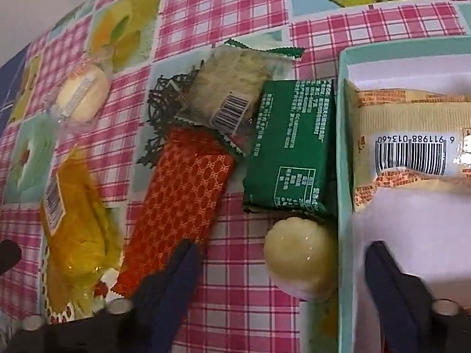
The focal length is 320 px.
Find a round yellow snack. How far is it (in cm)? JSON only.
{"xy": [299, 257], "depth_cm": 12.9}
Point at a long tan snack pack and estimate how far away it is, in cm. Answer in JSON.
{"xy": [438, 148], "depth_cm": 11.9}
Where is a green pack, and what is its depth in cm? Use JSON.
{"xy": [294, 154], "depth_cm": 15.6}
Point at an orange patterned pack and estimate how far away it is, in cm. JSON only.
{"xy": [176, 205], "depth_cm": 18.7}
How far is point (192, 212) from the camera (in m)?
0.182
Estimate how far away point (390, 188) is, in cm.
15.7
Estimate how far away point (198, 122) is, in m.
0.197
